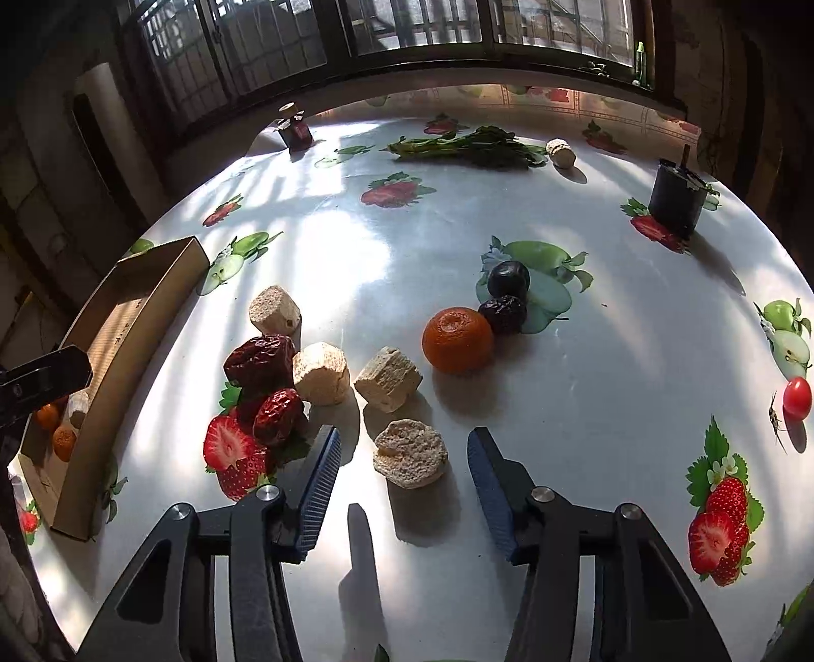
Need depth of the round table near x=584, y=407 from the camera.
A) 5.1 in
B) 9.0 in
A)
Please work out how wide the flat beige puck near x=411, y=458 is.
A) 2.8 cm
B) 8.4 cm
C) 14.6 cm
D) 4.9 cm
A)
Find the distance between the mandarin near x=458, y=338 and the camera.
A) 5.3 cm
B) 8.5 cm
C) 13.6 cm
C)
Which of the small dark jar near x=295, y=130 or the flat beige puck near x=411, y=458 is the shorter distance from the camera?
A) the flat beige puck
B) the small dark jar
A)
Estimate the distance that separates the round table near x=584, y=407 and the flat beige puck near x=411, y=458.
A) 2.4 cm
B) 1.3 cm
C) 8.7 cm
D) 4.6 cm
C)
